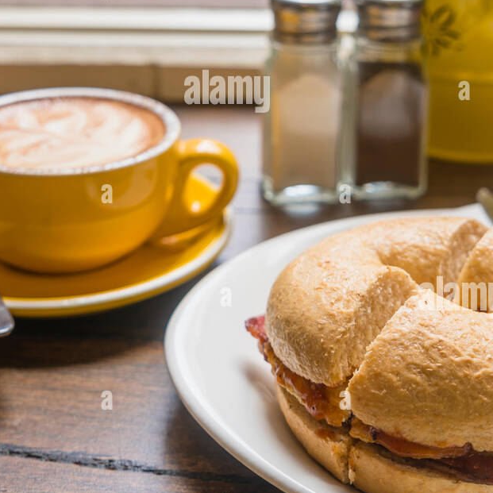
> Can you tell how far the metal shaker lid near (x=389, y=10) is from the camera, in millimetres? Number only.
620
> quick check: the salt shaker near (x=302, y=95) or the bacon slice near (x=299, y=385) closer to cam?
bacon slice
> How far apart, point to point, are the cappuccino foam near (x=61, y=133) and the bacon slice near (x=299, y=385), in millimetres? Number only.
183
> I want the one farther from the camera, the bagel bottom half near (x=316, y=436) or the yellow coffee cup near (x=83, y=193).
yellow coffee cup
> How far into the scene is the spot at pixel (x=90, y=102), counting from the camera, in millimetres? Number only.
609
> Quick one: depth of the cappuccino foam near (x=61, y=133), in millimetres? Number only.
577
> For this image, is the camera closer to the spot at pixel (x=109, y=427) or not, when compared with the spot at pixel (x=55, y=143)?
Yes.
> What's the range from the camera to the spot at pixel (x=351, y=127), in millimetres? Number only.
645
